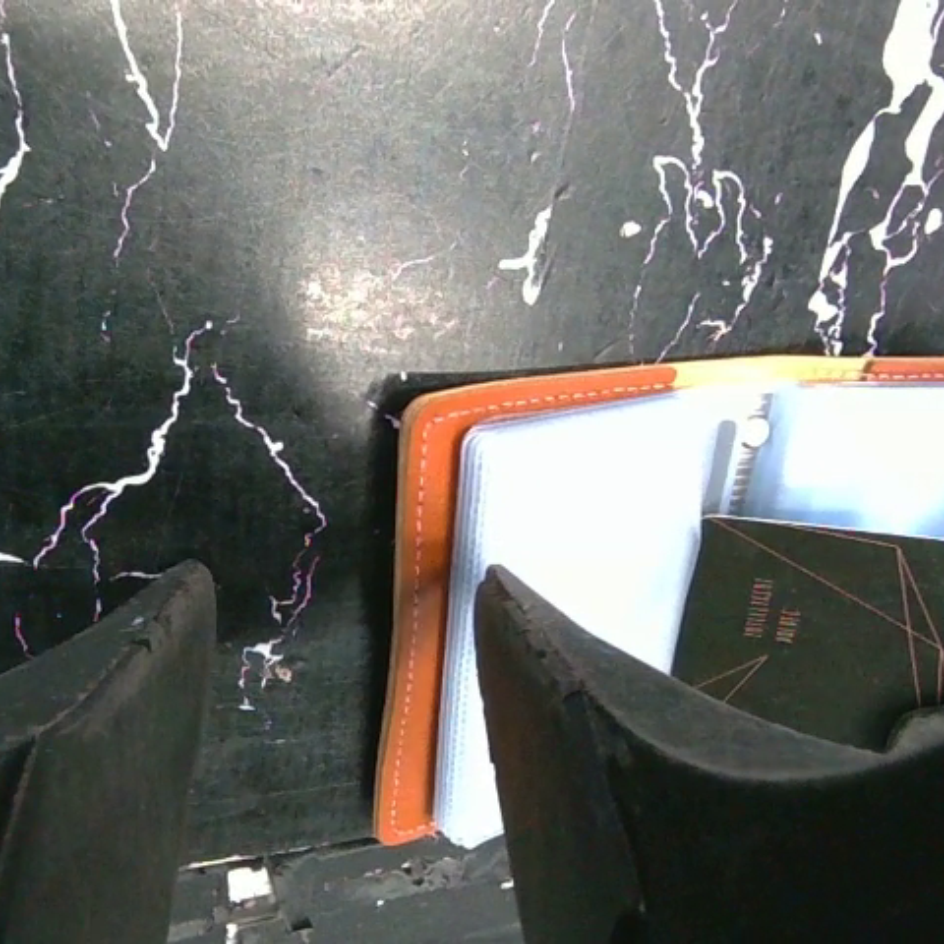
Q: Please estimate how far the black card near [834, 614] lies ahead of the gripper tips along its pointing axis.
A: 5 mm
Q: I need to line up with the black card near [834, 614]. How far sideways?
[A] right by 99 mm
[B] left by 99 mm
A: [A]
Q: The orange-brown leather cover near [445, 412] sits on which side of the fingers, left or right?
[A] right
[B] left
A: [A]
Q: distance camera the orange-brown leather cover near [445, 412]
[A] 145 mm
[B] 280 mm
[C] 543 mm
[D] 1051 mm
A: [A]
